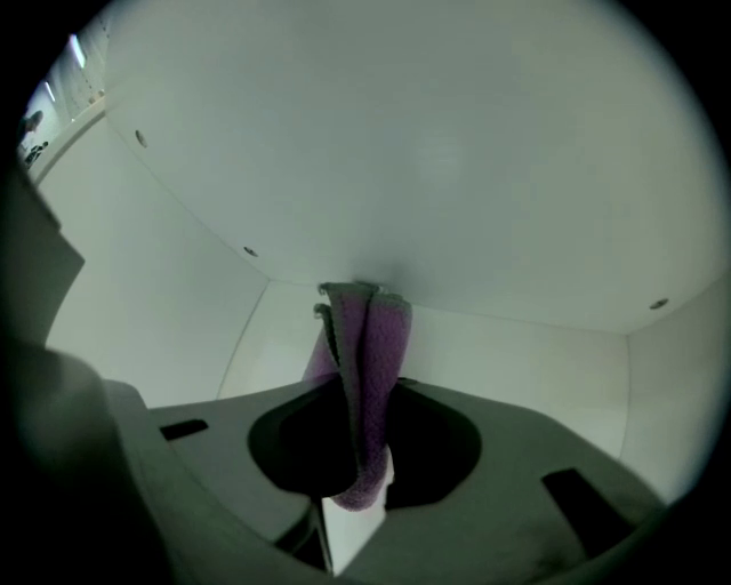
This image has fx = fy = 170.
Query: Say the depth of the purple cloth at <368, 367>.
A) 14.3 cm
B) 4.7 cm
C) 8.2 cm
Result: C) 8.2 cm
Query: Say the depth of point <377, 223>.
A) 4.8 cm
B) 7.7 cm
C) 3.0 cm
D) 12.3 cm
Result: B) 7.7 cm
Query: Say the depth of point <472, 335>.
A) 5.5 cm
B) 21.4 cm
C) 2.8 cm
D) 10.8 cm
Result: D) 10.8 cm
Query: Say the depth of point <254, 306>.
A) 32.7 cm
B) 19.1 cm
Result: B) 19.1 cm
Query: Say the depth of point <517, 282>.
A) 5.3 cm
B) 7.5 cm
C) 10.8 cm
Result: B) 7.5 cm
Query: Say the depth of point <274, 323>.
A) 16.8 cm
B) 50.9 cm
C) 29.3 cm
D) 9.7 cm
Result: A) 16.8 cm
Query: From this vantage point, how far off is point <351, 266>?
A) 5.4 cm
B) 2.5 cm
C) 11.8 cm
Result: C) 11.8 cm
Query: Depth of point <305, 205> from the viewer?
A) 1.2 cm
B) 2.2 cm
C) 7.9 cm
D) 4.2 cm
Result: C) 7.9 cm
